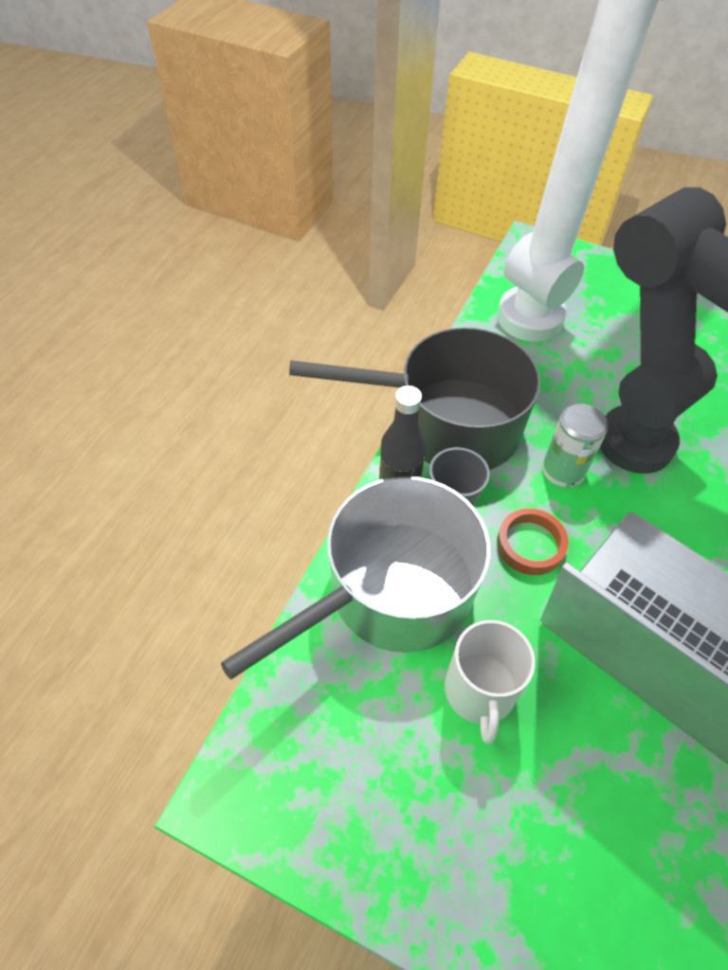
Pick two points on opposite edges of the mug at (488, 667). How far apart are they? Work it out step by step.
Actual size ≈ 12.9 cm
Edge pixels: (460, 715), (513, 627)
Size in the image = √((513 - 460)² + (715 - 627)²) = 103 px
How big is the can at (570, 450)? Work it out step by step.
Actual size ≈ 12.9 cm
Edge pixels: (554, 484), (591, 407)
Size in the image = √((591 - 554)² + (484 - 407)²) = 85 px
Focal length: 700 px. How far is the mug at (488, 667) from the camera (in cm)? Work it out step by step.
Distance = focal length × actual size / size in the image = 700 × 12.9 / 103 = 87.7 cm
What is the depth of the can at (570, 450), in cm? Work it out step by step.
Distance = focal length × actual size / size in the image = 700 × 12.9 / 85 = 106.2 cm
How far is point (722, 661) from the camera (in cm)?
88.8
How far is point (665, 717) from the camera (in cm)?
85.7
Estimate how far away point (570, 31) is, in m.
2.61
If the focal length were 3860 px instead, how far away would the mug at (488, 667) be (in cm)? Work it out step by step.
Distance = focal length × actual size / size in the image = 3860 × 12.9 / 103 = 483.4 cm
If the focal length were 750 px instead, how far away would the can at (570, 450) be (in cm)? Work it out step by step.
Distance = focal length × actual size / size in the image = 750 × 12.9 / 85 = 113.8 cm
